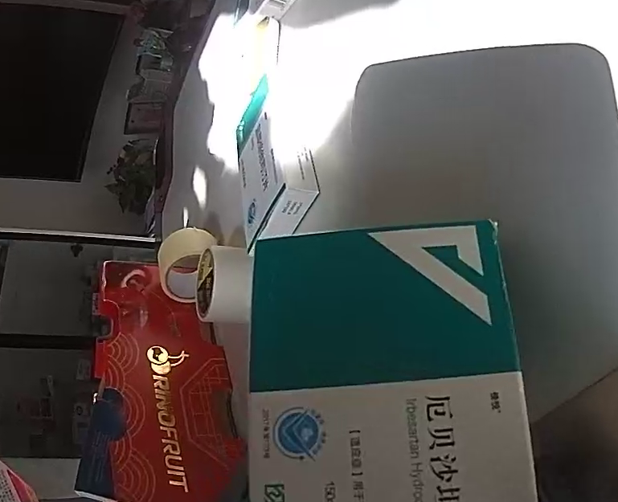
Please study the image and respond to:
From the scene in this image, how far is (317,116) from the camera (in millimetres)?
246

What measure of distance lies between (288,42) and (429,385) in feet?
0.90

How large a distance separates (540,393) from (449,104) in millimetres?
98

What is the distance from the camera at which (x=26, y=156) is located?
216.5 cm

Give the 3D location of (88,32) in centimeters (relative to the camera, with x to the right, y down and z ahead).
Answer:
(-161.6, -160.1, 305.0)

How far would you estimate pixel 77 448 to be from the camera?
1.40m

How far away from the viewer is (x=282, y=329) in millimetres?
110

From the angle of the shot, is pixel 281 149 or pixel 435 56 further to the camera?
pixel 281 149

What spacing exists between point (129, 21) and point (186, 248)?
3.80 m

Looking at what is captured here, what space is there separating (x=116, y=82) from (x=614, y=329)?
129.12 inches

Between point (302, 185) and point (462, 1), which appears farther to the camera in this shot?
point (302, 185)

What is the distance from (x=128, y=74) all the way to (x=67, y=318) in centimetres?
195.7

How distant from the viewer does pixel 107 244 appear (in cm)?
185.7

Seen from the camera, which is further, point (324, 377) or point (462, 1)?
point (462, 1)

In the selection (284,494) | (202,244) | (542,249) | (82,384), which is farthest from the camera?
(82,384)

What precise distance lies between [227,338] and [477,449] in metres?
0.27

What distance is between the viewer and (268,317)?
113 mm

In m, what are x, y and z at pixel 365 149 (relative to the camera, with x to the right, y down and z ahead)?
(0.022, -0.042, 0.201)

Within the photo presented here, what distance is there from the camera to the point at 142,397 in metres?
0.29

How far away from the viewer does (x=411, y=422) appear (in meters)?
0.09

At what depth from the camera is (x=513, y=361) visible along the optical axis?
0.10 metres

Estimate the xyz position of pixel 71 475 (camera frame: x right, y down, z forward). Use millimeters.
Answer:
(-582, 487, 979)

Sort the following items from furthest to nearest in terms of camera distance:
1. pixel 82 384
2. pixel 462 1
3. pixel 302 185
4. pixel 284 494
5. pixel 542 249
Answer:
pixel 82 384
pixel 302 185
pixel 462 1
pixel 542 249
pixel 284 494
